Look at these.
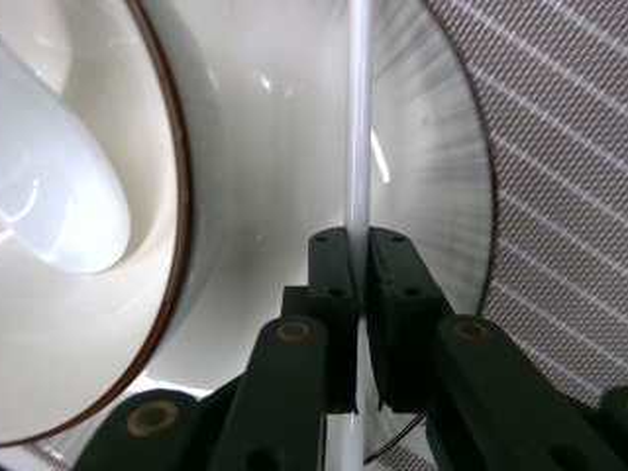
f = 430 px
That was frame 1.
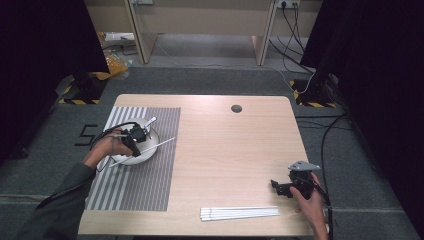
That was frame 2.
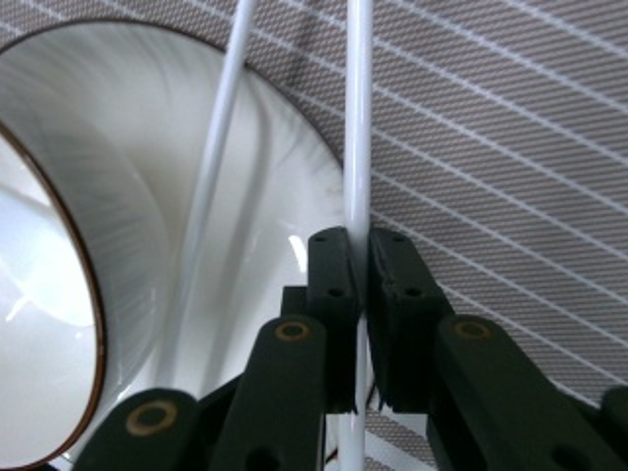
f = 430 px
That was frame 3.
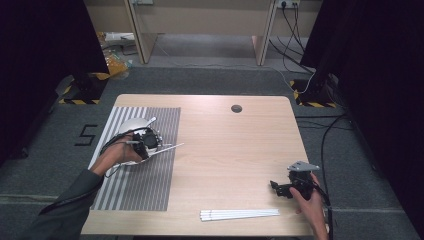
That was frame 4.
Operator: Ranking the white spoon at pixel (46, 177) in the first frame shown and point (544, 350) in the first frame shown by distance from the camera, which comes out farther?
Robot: Point (544, 350) in the first frame shown.
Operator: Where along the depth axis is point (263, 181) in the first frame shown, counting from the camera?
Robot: About 0.139 m.
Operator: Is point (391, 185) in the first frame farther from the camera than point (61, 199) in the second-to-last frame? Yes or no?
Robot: Yes.
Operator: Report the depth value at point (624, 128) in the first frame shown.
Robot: About 0.125 m.
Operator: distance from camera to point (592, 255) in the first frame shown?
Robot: About 0.135 m.
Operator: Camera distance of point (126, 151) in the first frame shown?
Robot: About 0.132 m.
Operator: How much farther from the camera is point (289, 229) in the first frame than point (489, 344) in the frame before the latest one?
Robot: 0.077 m.
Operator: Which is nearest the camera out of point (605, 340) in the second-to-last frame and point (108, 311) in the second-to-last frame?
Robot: Point (108, 311) in the second-to-last frame.
